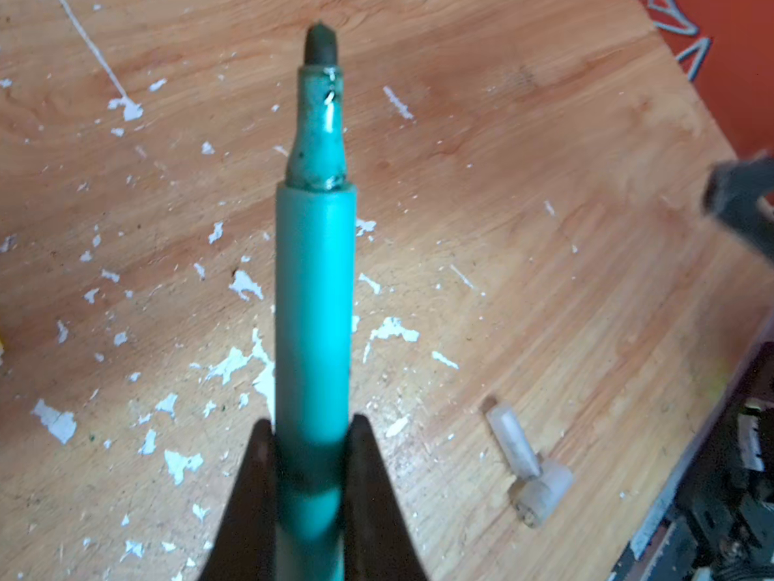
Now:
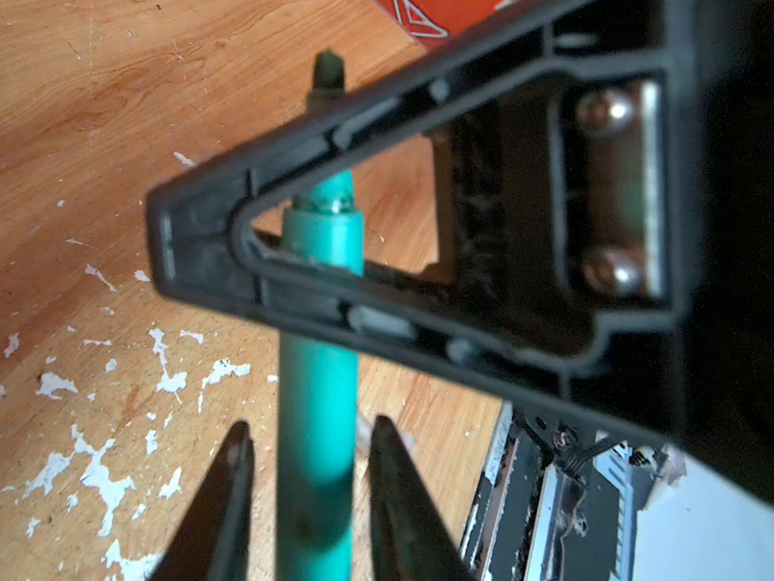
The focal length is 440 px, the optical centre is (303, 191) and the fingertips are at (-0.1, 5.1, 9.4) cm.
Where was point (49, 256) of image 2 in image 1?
[258, 157]
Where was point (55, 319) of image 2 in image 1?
[254, 221]
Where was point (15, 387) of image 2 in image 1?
[213, 274]
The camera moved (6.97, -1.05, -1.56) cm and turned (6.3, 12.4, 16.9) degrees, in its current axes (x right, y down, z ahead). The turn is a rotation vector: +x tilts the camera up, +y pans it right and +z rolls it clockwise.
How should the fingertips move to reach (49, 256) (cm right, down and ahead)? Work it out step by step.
Match in image 1: (258, 157)
Lens distortion: small
With the camera's turn undone = (258, 157) rotated by (-6.3, -12.4, -16.9) degrees = (158, 234)
Disparity in x = 158 - 49 = 109 px
Pixels from centre = 158 - 303 = -145 px
Depth = (focal length × move right - pixels from centre × move ahead) / disparity = (440 × 6.97 - (-145) × (-1.56)) / 109 = (3066.8 - 226.2) / 109 = 2840.6 / 109 = 26.1 cm
Right of the camera ≈ -15.2 cm
Down from the camera ≈ 3.6 cm
Offset = (right, down, depth) - fingertips = (-15.2, 3.6, 26.1) - (-0.1, 5.1, 9.4) = (-15.1, -1.5, 16.7) cm
Would the fingertips close on that exact spot? no
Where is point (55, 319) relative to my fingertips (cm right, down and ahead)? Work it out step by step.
Match in image 1: (254, 221)
Lens distortion: small
With the camera's turn undone = (254, 221) rotated by (-6.3, -12.4, -16.9) degrees = (173, 301)
Disparity in x = 173 - 55 = 118 px
Pixels from centre = 173 - 303 = -130 px
Depth = (focal length × move right - pixels from centre × move ahead) / disparity = (440 × 6.97 - (-130) × (-1.56)) / 118 = (3066.8 - 202.8) / 118 = 2864 / 118 = 24.3 cm
Right of the camera ≈ -13.8 cm
Down from the camera ≈ 6.7 cm
Offset = (right, down, depth) - fingertips = (-13.8, 6.7, 24.3) - (-0.1, 5.1, 9.4) = (-13.7, 1.6, 14.9) cm
Would the fingertips close on that exact spot? no
